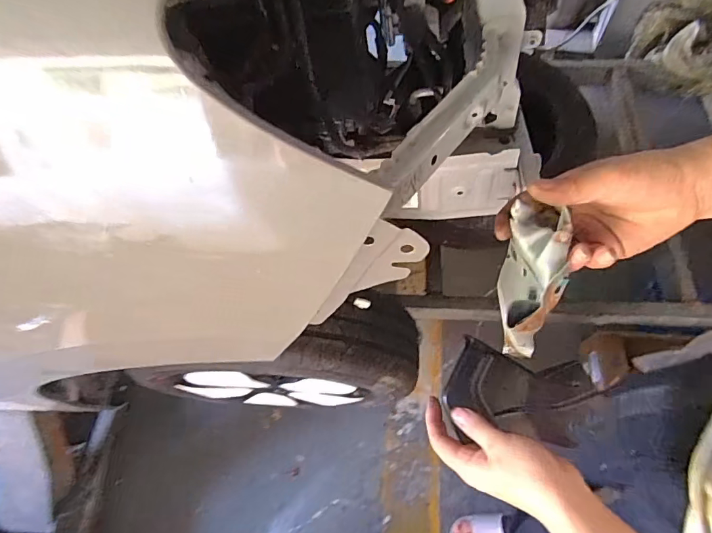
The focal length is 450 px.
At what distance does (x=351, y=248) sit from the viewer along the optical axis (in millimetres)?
548

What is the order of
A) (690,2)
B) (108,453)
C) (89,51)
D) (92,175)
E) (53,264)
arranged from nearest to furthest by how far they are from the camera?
1. (89,51)
2. (53,264)
3. (92,175)
4. (108,453)
5. (690,2)

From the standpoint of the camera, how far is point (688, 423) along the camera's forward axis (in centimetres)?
49.5

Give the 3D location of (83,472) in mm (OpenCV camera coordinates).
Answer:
(-678, 514, 1128)

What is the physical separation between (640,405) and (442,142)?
42.9 centimetres

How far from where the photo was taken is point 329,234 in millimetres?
541

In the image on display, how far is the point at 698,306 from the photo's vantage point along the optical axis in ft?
3.592

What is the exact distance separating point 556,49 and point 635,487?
157.4cm

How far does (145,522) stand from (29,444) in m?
0.357

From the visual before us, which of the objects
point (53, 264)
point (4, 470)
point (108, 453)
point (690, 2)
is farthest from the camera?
point (690, 2)

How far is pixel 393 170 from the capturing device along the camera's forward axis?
449 mm

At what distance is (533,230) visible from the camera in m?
0.361

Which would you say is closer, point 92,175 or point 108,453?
point 92,175

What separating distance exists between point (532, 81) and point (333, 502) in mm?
1201

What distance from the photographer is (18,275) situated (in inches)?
18.35

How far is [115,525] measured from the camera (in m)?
1.145

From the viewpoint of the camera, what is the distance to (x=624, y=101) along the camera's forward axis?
149.9cm

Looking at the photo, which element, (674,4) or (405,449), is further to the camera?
(674,4)

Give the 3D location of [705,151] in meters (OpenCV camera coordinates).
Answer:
(0.251, -0.083, 0.326)

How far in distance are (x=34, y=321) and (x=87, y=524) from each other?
2.932ft

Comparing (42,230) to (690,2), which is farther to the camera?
(690,2)

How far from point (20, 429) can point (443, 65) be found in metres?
1.194

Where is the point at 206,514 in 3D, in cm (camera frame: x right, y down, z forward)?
(-40.6, 67.4, 123.2)
